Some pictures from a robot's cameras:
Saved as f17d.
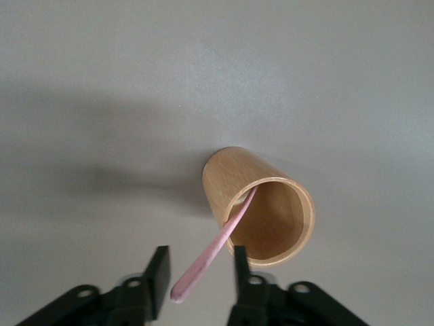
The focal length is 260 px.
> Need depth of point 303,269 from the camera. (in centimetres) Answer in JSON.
{"value_cm": 37.9}
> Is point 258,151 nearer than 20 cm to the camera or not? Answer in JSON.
{"value": false}
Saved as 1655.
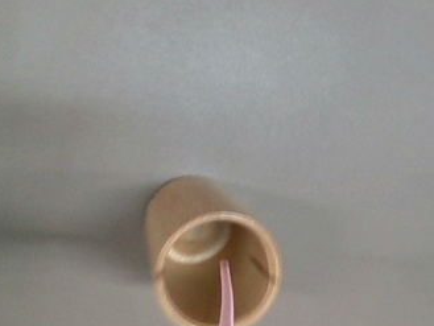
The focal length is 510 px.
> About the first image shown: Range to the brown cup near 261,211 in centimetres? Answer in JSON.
{"value_cm": 28.1}
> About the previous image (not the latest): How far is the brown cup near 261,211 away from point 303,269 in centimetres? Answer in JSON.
{"value_cm": 16.2}
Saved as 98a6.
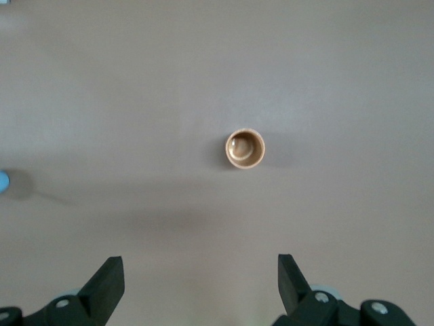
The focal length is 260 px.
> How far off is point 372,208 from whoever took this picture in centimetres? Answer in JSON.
{"value_cm": 66.0}
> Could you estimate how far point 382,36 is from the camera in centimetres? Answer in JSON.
{"value_cm": 61.7}
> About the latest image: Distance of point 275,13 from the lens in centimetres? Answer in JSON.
{"value_cm": 61.8}
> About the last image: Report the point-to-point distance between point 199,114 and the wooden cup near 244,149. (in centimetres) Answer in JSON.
{"value_cm": 14.0}
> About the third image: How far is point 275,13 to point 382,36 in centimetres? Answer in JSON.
{"value_cm": 25.8}
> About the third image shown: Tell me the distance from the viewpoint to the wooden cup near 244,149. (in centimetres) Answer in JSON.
{"value_cm": 64.6}
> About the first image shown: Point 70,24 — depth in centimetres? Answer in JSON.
{"value_cm": 25.7}
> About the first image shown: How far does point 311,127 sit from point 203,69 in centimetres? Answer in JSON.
{"value_cm": 14.9}
